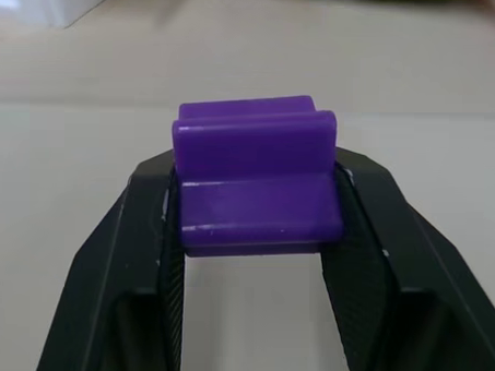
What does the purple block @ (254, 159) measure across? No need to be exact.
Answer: 28 millimeters
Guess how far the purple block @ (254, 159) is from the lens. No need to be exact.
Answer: 78 millimeters
